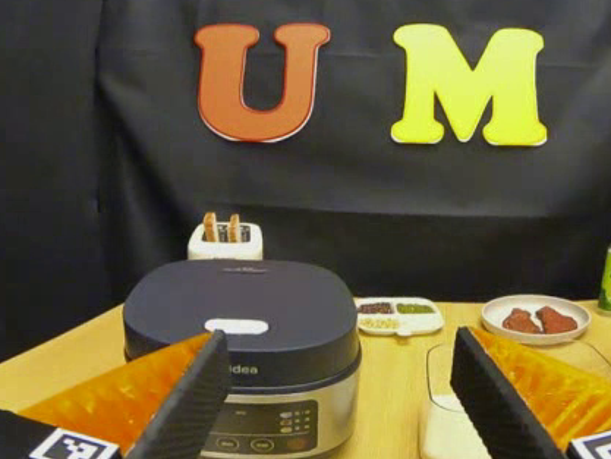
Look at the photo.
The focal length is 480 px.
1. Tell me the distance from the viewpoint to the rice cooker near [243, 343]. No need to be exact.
35 cm.
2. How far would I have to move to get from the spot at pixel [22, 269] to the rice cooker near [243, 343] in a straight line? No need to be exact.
79 cm.
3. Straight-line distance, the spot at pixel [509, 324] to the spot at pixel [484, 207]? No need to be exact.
31 cm.
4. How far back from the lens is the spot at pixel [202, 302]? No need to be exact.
42 cm.
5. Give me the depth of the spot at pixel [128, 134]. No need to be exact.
102 cm.
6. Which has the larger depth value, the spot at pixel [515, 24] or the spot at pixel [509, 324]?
The spot at pixel [515, 24].
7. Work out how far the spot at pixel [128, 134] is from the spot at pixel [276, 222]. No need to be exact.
42 cm.
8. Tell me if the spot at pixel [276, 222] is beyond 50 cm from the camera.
Yes.
